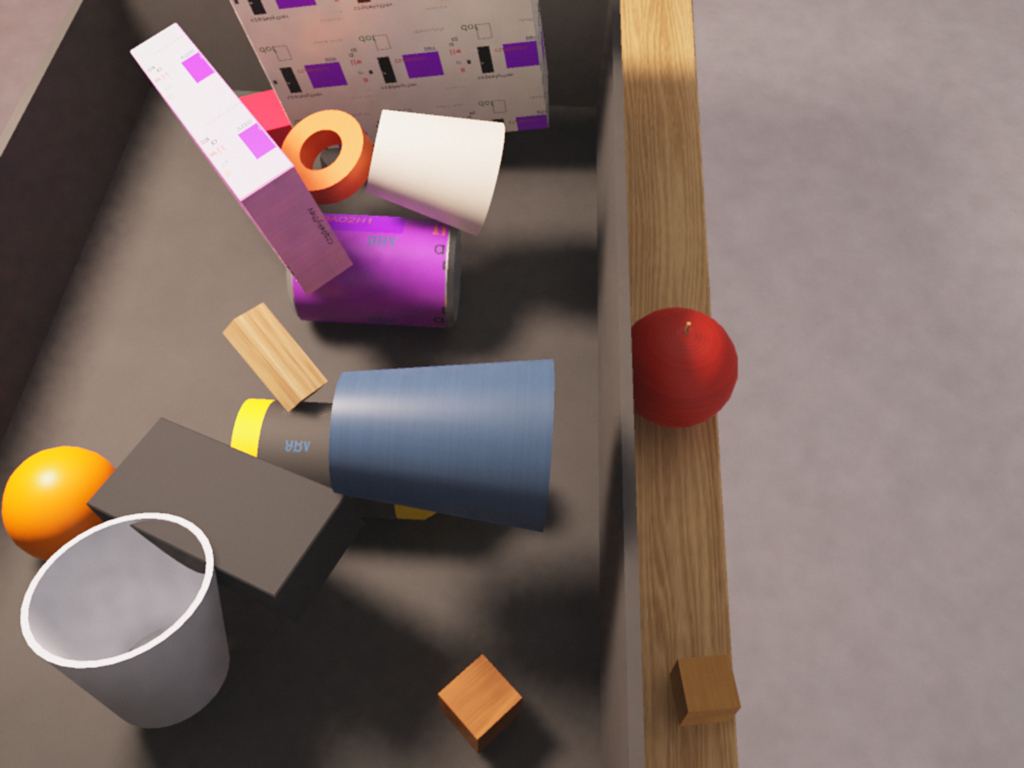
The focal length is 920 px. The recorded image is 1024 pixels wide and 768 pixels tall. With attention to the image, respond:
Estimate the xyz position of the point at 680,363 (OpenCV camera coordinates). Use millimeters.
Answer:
(103, -13, 562)

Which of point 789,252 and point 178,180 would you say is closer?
point 178,180

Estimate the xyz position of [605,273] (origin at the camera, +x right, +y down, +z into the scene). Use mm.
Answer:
(63, -74, 618)

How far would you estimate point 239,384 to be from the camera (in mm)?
626

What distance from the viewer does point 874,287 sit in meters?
1.642

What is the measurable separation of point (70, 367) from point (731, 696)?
1.564ft

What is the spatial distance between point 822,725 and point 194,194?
1.014 m

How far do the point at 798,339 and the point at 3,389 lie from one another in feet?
4.190

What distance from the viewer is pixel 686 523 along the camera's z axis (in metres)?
0.577

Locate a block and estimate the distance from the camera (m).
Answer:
(274, 356), 0.528 m

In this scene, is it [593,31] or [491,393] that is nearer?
[491,393]

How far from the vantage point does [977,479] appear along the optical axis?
1425mm

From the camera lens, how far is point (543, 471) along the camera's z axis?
1.373 feet

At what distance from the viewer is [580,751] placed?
0.496 meters

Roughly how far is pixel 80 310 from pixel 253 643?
11.42 inches

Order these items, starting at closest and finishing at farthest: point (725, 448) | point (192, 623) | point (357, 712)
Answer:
point (192, 623) < point (357, 712) < point (725, 448)

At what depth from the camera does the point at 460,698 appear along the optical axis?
1.574 feet

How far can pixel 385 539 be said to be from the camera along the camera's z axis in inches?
22.19
